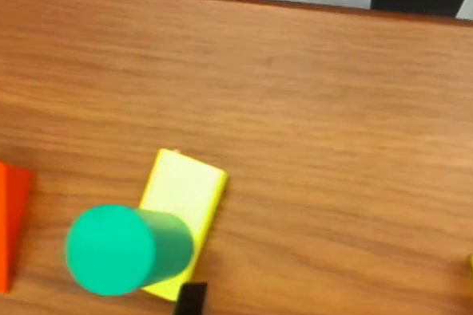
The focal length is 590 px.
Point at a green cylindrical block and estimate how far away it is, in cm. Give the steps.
Pixel: (128, 244)
Endpoints: (130, 208), (130, 292)
Span in pixels = 292 - 208 = 84 px
Physical span: about 2.7 cm
Distance from the camera = focal length * physical span / span in pixels = 590 * 2.7 / 84 = 19.0 cm
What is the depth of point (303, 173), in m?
0.28
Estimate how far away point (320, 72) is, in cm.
27.4
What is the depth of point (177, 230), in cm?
22.9
